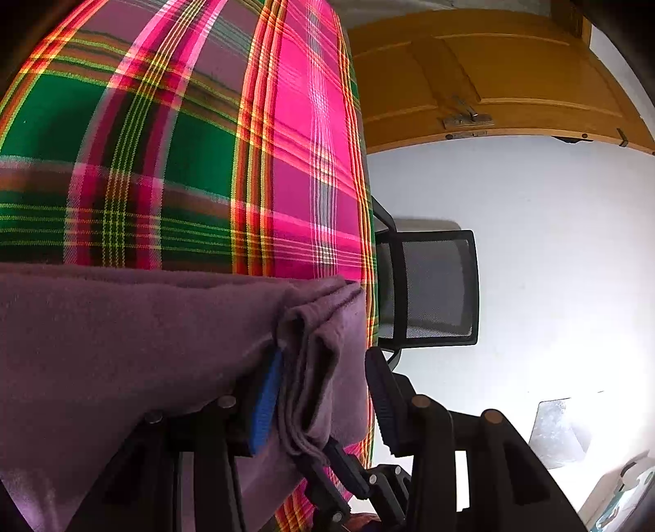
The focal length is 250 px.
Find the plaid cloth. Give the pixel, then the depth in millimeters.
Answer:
(164,164), 75 millimeters

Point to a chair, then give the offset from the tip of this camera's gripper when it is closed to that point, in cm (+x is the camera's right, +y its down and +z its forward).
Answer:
(434,287), offset (41.6, -3.3, 75.7)

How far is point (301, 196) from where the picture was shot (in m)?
0.155

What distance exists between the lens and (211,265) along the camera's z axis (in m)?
0.100

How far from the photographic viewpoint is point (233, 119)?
10.3 cm

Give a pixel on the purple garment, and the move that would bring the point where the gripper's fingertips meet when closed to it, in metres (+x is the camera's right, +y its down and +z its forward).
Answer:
[123,336], offset (-0.059, -0.020, -0.076)

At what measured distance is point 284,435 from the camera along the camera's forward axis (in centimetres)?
11.4

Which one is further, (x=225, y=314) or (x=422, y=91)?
(x=422, y=91)

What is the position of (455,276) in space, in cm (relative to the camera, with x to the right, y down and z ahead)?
(49.1, -3.7, 84.9)

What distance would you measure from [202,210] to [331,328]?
79 millimetres

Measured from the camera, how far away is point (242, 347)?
0.315 feet

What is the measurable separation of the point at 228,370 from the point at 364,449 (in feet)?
0.740

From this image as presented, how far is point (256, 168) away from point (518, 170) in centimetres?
107.9

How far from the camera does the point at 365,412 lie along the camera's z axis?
0.551 feet

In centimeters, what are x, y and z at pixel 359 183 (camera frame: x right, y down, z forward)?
(3.5, -10.6, 24.0)

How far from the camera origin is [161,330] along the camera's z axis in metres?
0.067

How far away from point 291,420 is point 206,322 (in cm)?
7.0

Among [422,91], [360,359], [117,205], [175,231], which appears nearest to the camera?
[117,205]

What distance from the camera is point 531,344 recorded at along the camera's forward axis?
70.9cm

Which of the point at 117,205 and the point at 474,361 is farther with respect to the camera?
the point at 474,361
